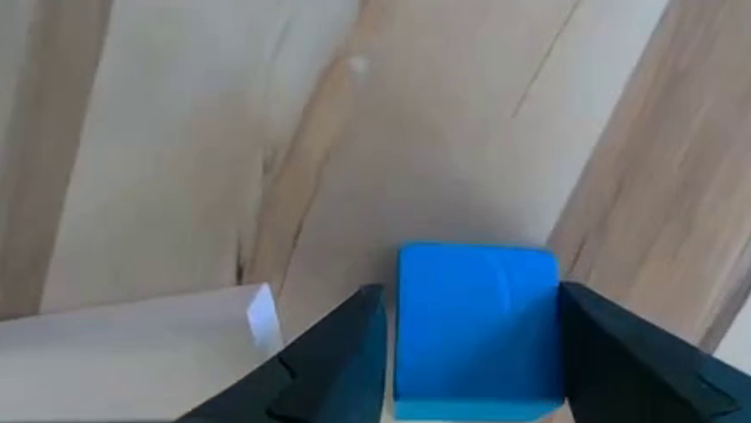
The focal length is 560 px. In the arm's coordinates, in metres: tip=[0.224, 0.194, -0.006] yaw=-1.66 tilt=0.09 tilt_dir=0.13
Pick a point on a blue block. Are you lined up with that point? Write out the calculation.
Blue block: at (477, 359)
Going straight down, the gripper lands at: (475, 306)
Gap right in the picture ≈ -0.001 m
Gap up in the picture ≈ -0.005 m
Picture right, in the arm's axes = (cos(yaw), sin(yaw)) = (cos(-1.66), sin(-1.66)) = (-0.089, -0.996)
Picture up, in the arm's axes = (-sin(yaw), cos(yaw)) = (0.996, -0.089)
Move = gap right · picture right + gap up · picture up = -0.001 · (-0.089, -0.996) + (-0.005) · (0.996, -0.089) = (-0.005, 0.001) m
Goal = tip + move = (0.224, 0.194) + (-0.005, 0.001) = (0.219, 0.195) m
Distance to move = √((-0.005)² + 0.001²) = 0.005 m
Lined up (within 0.02 m)? 0.005 < 0.02, so yes
